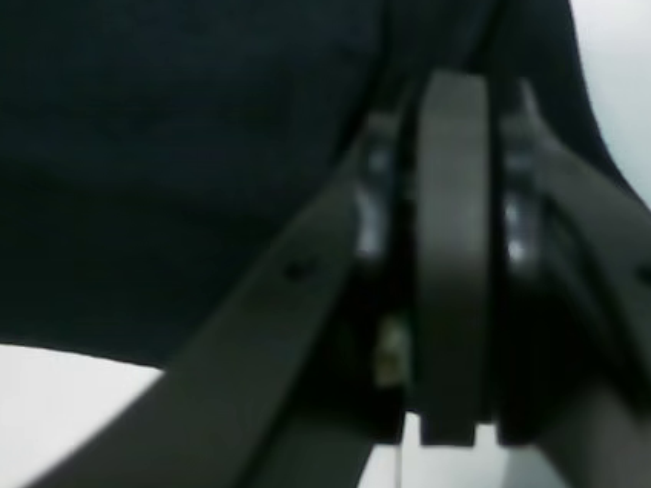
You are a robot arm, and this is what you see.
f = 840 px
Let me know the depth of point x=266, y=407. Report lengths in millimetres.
71
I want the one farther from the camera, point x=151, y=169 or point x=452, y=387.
point x=151, y=169
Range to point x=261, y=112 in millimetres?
206
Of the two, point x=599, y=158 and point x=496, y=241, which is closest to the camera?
point x=496, y=241
